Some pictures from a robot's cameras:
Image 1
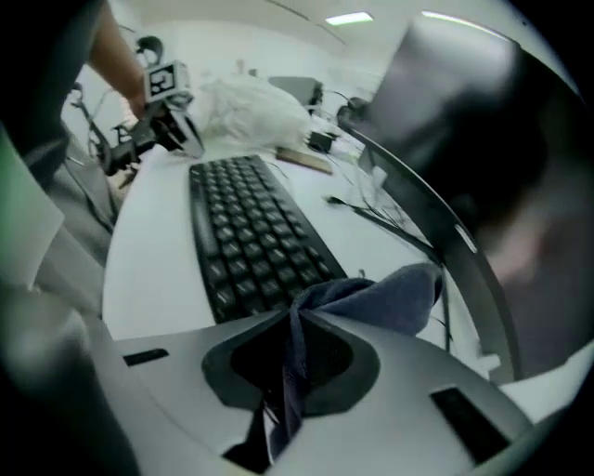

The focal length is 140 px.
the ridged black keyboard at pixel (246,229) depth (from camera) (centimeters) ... 14
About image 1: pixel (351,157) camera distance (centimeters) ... 45
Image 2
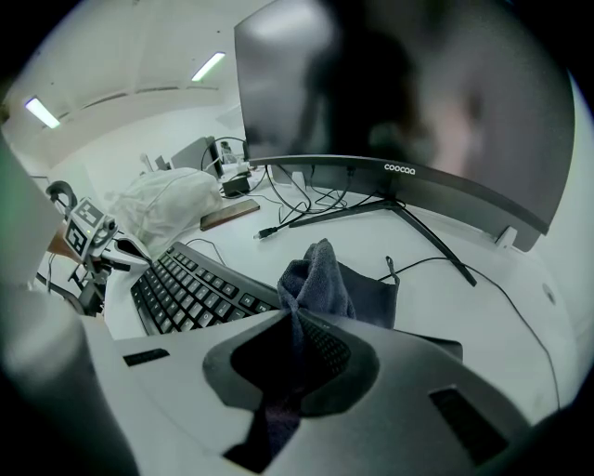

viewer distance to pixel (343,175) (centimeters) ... 32
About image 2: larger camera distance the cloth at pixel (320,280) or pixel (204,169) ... pixel (204,169)
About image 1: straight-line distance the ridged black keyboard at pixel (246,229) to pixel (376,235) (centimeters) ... 22
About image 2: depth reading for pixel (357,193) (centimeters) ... 33
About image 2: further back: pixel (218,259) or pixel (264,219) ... pixel (264,219)
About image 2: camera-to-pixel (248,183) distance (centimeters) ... 45
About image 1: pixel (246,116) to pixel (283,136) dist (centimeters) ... 11
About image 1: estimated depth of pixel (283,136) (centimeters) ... 31
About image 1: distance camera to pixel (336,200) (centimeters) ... 25
